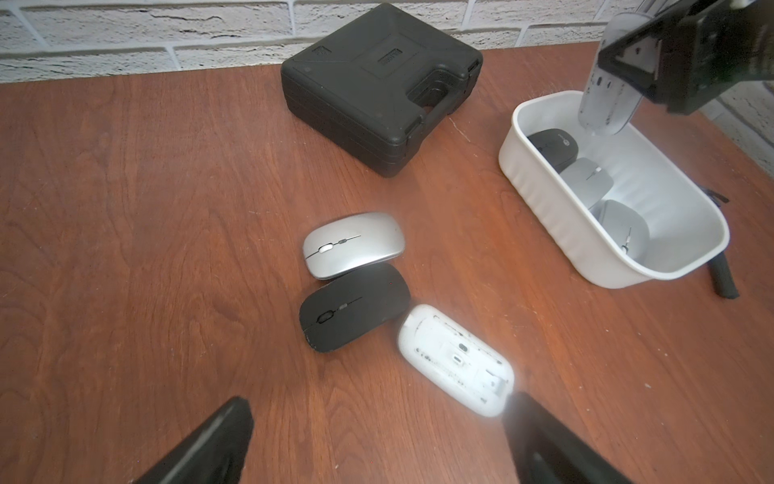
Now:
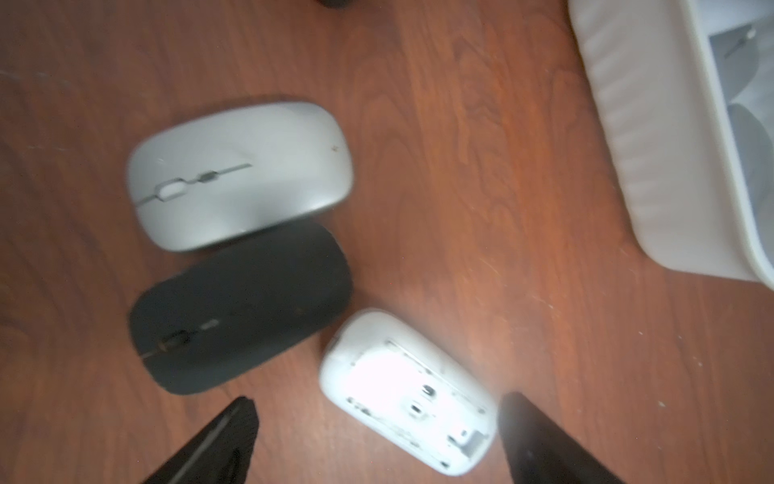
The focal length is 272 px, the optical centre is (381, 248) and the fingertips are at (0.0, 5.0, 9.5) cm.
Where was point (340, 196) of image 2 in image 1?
[400, 250]
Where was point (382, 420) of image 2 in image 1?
[438, 364]
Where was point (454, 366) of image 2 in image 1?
[476, 337]
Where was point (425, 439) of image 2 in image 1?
[467, 380]
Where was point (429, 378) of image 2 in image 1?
[462, 338]
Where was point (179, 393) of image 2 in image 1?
[321, 351]
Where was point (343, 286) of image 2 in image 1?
[405, 293]
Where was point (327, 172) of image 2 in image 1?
[394, 239]
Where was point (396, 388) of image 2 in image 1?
[443, 344]
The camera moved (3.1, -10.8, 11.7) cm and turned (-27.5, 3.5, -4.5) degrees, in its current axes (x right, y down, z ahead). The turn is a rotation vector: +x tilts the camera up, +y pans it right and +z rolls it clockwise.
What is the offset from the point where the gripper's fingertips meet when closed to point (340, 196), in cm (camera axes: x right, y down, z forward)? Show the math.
In image 1: (400, 250)
Lens distortion: small
With the camera's turn undone = (400, 250) rotated by (27.5, -3.5, 4.5) degrees = (390, 110)
Parallax in y = 110 - 196 = -86 px
Pixels from centre = 110 - 248 = -138 px
Depth = (focal length * move down - pixels from centre * move ahead) / parallax = (272 * (-10.8) - (-138) * 11.7) / (-86) = (-2937.6 - (-1614.6)) / (-86) = -1323 / (-86) = 15.4 cm
Right of the camera: about -2.4 cm
Down from the camera: about -2.8 cm
Offset = (right, down, depth) - fingertips = (-2.4, -2.8, 15.4) - (0.0, 5.0, 9.5) = (-2.4, -7.8, 5.9) cm
Between the fingers? no
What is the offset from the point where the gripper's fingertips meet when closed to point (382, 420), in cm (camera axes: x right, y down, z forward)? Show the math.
In image 1: (438, 364)
Lens distortion: small
With the camera's turn undone = (438, 364) rotated by (27.5, -3.5, 4.5) degrees = (413, 230)
Parallax in y = 230 - 420 = -190 px
Pixels from centre = 230 - 248 = -18 px
Depth = (focal length * move down - pixels from centre * move ahead) / parallax = (272 * (-10.8) - (-18) * 11.7) / (-190) = (-2937.6 - (-210.6)) / (-190) = -2727 / (-190) = 14.4 cm
Right of the camera: about 0.1 cm
Down from the camera: about 8.5 cm
Offset = (right, down, depth) - fingertips = (0.1, 8.5, 14.4) - (0.0, 5.0, 9.5) = (0.1, 3.5, 4.9) cm
Between the fingers? no
